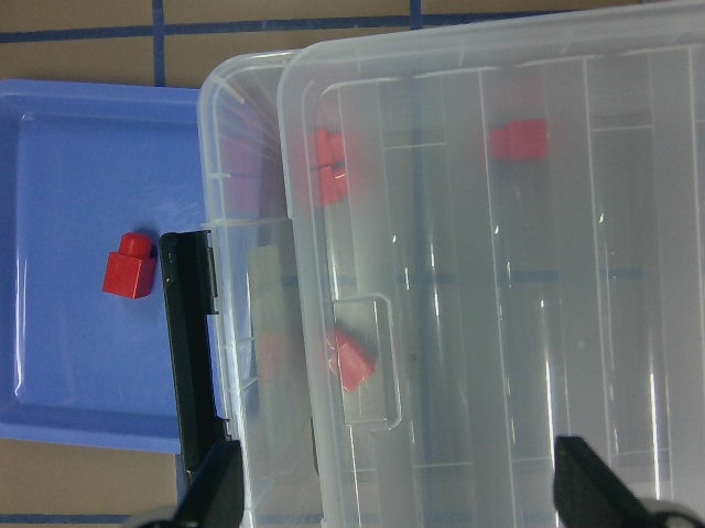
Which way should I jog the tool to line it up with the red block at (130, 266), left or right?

left

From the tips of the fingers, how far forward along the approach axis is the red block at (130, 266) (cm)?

29.8 centimeters

